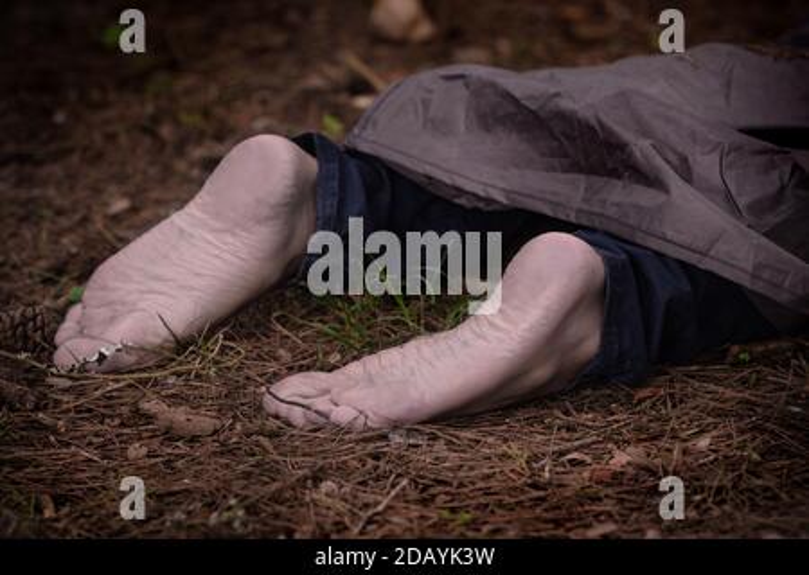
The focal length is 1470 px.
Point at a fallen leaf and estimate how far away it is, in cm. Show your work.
Location: (180, 419)
Opposite edges: (139, 406), (216, 430)
Size in the image = sqrt((216 - 139)^2 + (430 - 406)^2) = 81 px
Actual size: about 5.5 cm
Distance = focal length * actual size / size in the image = 1470 * 5.5 / 81 = 99.8 cm
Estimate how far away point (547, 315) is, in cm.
96.8
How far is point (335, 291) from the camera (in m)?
1.133
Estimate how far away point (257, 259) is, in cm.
106.9
